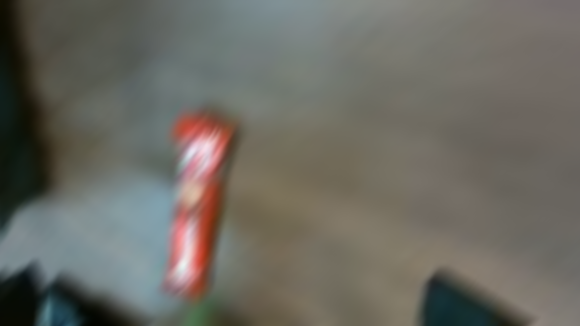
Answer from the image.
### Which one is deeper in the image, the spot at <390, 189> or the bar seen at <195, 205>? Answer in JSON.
{"estimate": "bar seen at <195, 205>"}

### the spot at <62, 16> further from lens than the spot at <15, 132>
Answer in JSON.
{"estimate": false}

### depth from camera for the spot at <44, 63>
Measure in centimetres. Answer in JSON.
{"estimate_cm": 28.1}

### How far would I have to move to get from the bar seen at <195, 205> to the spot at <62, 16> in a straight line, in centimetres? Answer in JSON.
{"estimate_cm": 14.8}

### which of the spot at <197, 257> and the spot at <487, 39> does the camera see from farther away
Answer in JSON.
{"estimate": "spot at <197, 257>"}

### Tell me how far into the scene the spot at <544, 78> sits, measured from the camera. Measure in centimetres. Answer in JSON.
{"estimate_cm": 17.3}

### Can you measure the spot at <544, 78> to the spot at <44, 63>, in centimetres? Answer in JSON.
{"estimate_cm": 29.0}

